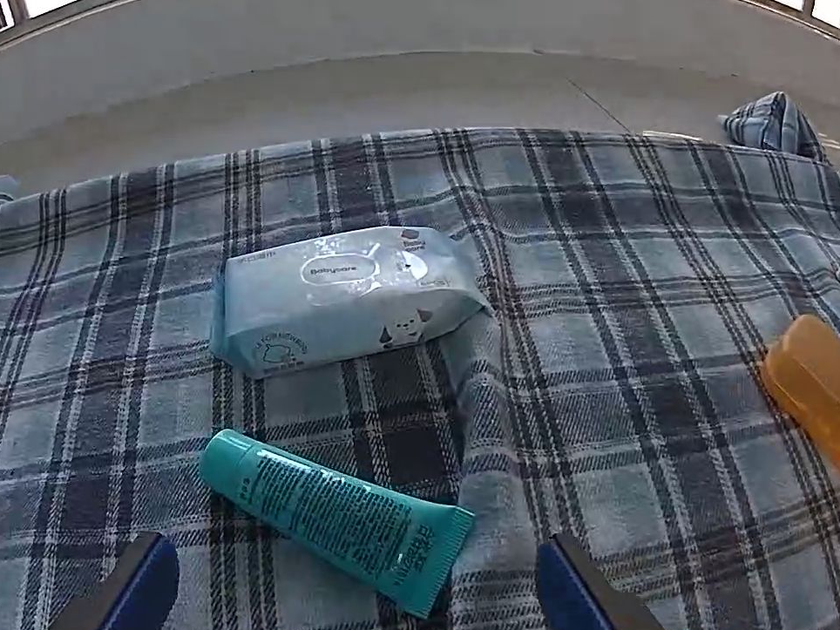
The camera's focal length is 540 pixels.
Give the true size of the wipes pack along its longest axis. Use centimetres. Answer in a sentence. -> I'd say 8.6 cm.
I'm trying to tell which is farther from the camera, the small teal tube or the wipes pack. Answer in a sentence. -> I think the wipes pack.
